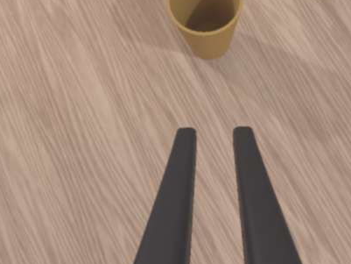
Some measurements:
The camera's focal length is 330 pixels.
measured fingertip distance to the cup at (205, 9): 285 millimetres
